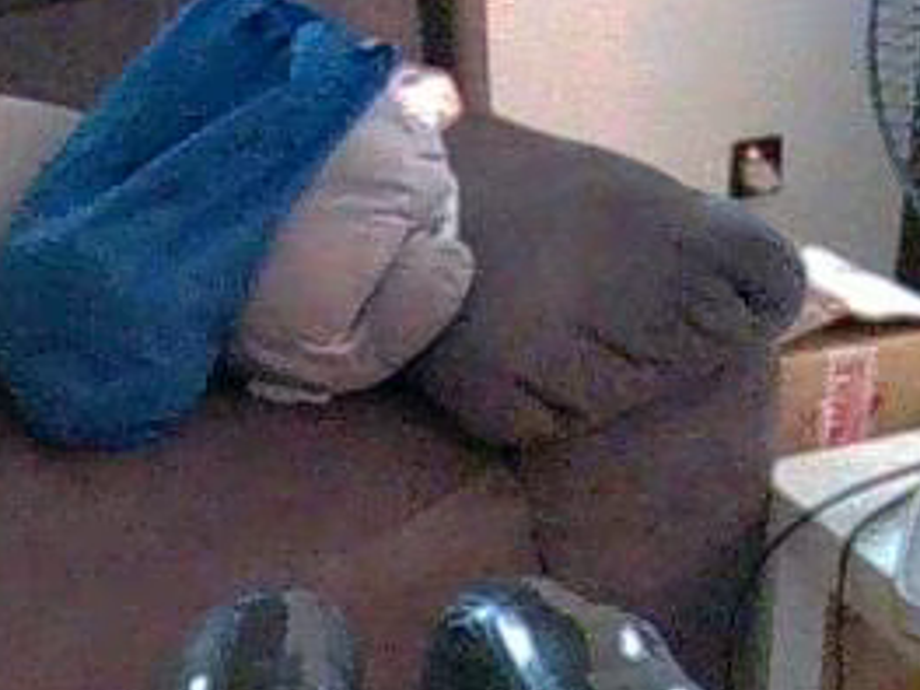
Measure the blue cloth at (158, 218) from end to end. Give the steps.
True size ≈ 36.0 cm
Edge pixels: (35, 429), (287, 0)
Apparent size = √((287 − 35)² + (429 − 0)²) = 498 px
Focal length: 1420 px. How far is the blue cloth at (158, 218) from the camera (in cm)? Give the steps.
Depth = focal length × true size ÷ apparent size = 1420 × 36.0 ÷ 498 = 102.7 cm
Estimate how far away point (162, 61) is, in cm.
103.9
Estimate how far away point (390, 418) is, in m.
1.05
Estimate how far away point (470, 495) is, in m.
1.00
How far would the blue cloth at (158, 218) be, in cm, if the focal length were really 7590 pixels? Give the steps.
Depth = focal length × true size ÷ apparent size = 7590 × 36.0 ÷ 498 = 548.7 cm
